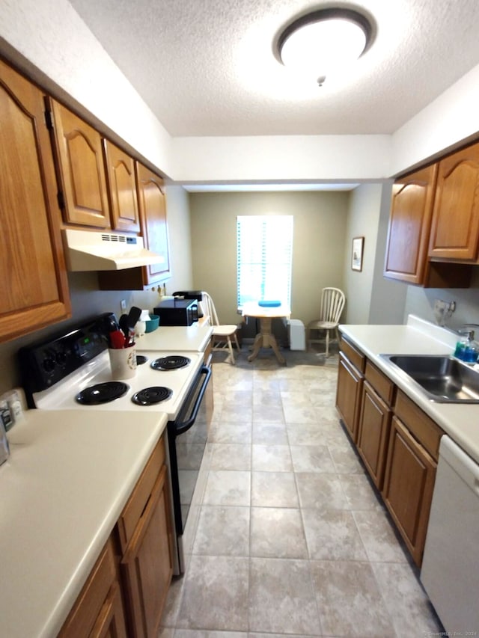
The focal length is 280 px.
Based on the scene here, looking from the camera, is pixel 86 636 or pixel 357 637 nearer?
pixel 86 636

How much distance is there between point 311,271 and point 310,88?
122 inches

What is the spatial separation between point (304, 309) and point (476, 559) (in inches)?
149

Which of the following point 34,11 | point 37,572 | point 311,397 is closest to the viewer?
point 37,572

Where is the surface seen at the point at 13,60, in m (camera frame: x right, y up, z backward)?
(-0.65, 0.74, -0.81)

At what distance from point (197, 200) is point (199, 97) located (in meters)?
2.83

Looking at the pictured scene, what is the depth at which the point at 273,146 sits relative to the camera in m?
2.07

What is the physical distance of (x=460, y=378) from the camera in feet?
5.41

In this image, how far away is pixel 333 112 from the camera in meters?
1.73

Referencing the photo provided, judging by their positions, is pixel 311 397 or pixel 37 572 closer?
pixel 37 572

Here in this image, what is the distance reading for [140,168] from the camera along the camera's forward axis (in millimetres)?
1705

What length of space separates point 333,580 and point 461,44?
7.89 feet

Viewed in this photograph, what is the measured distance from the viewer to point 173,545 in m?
1.27

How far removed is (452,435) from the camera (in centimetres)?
105

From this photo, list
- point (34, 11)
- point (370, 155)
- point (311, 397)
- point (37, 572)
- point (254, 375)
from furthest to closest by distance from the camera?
point (254, 375), point (311, 397), point (370, 155), point (34, 11), point (37, 572)

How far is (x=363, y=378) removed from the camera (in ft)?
6.27

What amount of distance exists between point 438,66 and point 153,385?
2.01 meters

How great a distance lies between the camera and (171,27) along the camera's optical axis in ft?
3.53

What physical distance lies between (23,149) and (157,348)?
1.29 meters

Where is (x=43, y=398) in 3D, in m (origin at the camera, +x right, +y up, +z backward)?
(-0.83, -0.33, -1.20)

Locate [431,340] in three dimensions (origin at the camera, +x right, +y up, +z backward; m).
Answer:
(1.36, -0.15, -2.01)

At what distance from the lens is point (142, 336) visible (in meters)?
2.14

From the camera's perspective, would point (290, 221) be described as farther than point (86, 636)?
Yes
